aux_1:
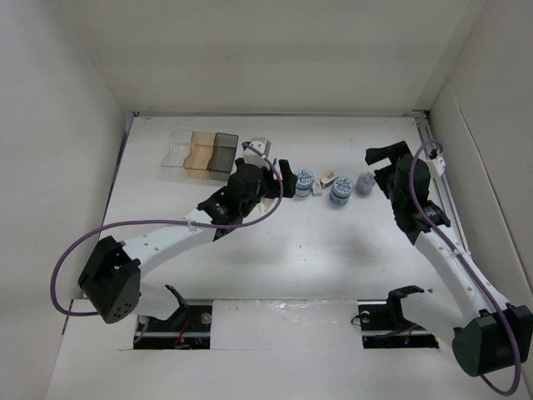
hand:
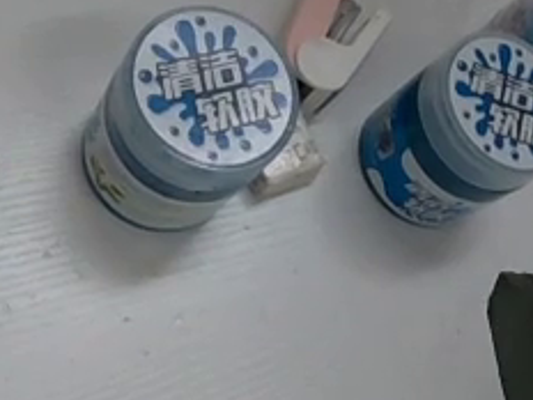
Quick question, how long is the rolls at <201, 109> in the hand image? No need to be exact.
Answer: About 9 centimeters.
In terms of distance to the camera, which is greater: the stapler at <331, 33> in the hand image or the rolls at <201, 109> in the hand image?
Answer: The stapler.
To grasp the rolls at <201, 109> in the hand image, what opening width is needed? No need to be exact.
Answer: About 6 centimeters.
